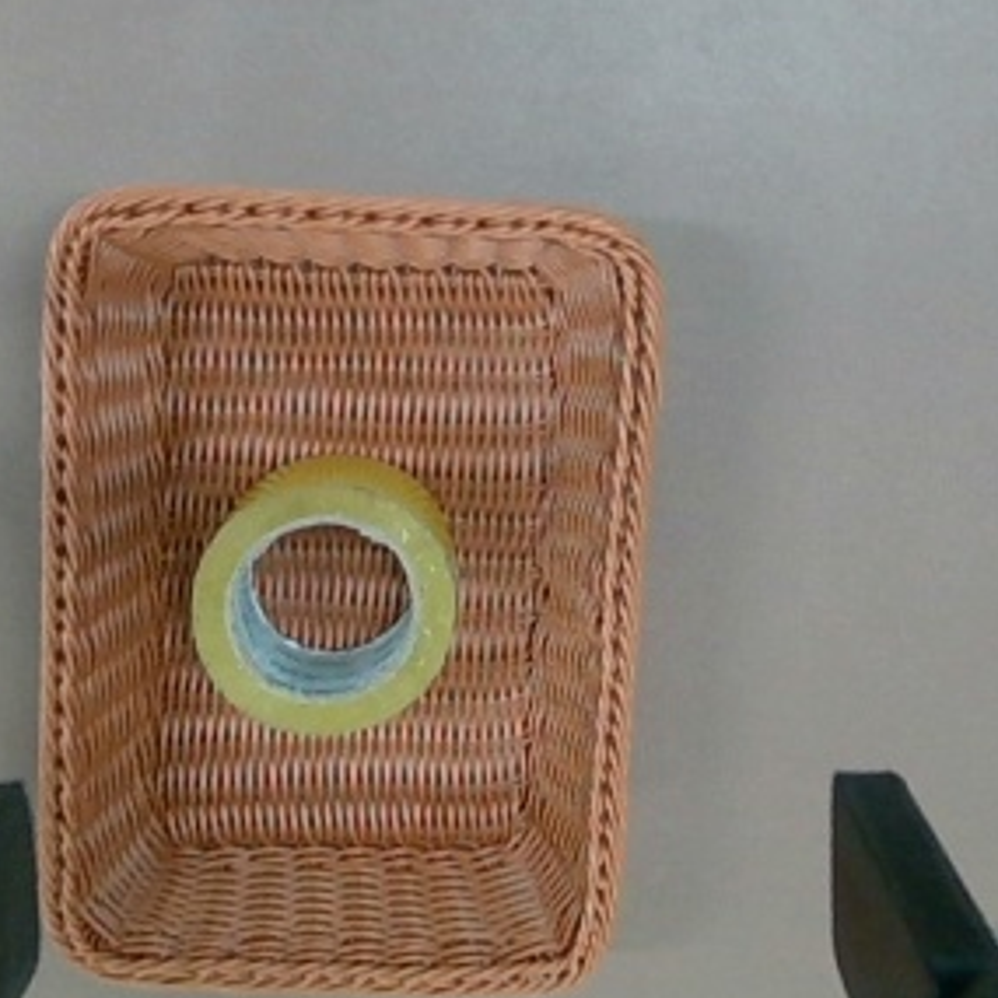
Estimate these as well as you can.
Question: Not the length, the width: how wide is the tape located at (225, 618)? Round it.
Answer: About 11 cm.

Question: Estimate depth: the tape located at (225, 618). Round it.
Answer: About 56 cm.

